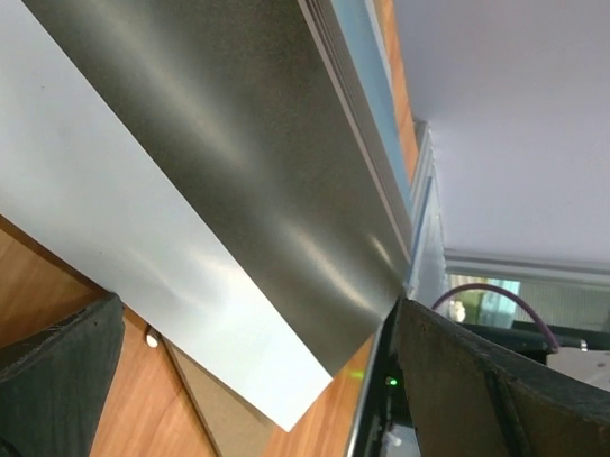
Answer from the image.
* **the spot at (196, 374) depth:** 18.5 centimeters
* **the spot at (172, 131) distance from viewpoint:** 15.2 centimeters
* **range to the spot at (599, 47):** 46.9 centimeters
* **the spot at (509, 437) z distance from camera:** 8.4 centimeters
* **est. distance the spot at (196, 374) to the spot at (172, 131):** 9.4 centimeters
